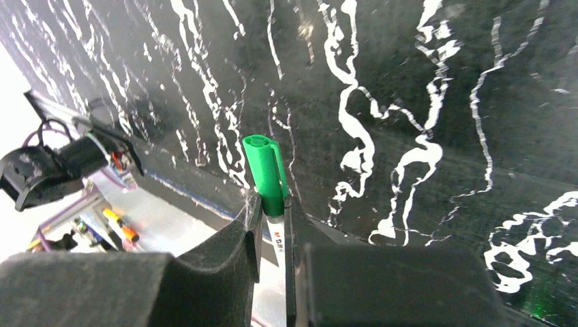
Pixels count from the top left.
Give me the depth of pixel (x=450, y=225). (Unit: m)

It's 0.189 meters away.

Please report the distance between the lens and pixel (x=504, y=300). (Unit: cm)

That's 19.7 centimeters.

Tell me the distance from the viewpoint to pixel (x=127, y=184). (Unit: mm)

Estimated at 585 millimeters.

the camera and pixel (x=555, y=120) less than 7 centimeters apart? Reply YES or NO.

NO.

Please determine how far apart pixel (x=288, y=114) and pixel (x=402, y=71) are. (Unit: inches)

3.5 inches

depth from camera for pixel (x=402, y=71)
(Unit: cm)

I'd estimate 15.3 centimeters.

